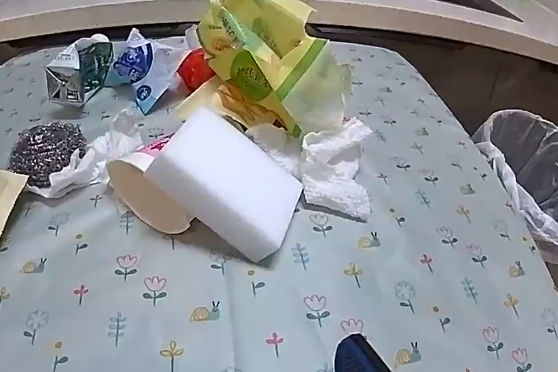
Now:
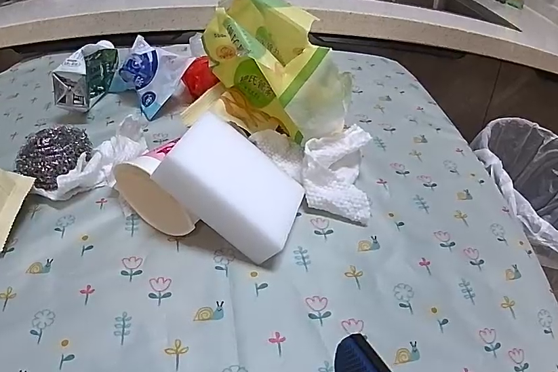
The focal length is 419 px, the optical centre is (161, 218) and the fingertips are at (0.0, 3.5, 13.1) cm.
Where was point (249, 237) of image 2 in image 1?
[245, 234]
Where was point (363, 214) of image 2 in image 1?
[363, 210]
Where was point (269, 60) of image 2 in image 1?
[265, 52]
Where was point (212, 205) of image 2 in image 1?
[208, 203]
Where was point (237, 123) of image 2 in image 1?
[233, 118]
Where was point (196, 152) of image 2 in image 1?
[191, 148]
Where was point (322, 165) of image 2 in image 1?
[321, 159]
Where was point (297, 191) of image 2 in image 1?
[295, 186]
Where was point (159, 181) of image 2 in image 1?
[153, 178]
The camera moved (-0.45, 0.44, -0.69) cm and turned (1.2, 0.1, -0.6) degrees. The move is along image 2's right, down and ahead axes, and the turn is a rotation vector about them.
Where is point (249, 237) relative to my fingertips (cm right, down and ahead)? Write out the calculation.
Same point in image 1: (245, 234)
Lens distortion: small
Without the rotation = (245, 234) rotated by (-1.2, -0.1, 0.6) degrees = (244, 244)
Shift in y = 244 - 237 = 7 px, too small to triangulate
Estimated depth ≈ 27.8 cm
Right of the camera = (x - centre x) · depth / focal length = (249 - 161) · 27.8 / 419 = 5.8 cm
Down from the camera = (y - centre y) · depth / focal length = (237 - 218) · 27.8 / 419 = 1.3 cm
Offset = (right, down, depth) - fingertips = (5.8, 1.3, 27.8) - (0.0, 3.5, 13.1) = (5.8, -2.2, 14.7) cm
Between the fingers? no
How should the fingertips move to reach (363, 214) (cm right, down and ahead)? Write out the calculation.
Same point in image 1: (363, 210)
Lens distortion: too large to triangulate
Estimated depth ≈ 30.4 cm
Right of the camera ≈ 16.0 cm
Down from the camera ≈ -0.3 cm
Offset = (right, down, depth) - fingertips = (16.0, -0.3, 30.4) - (0.0, 3.5, 13.1) = (16.0, -3.8, 17.3) cm
Between the fingers? no
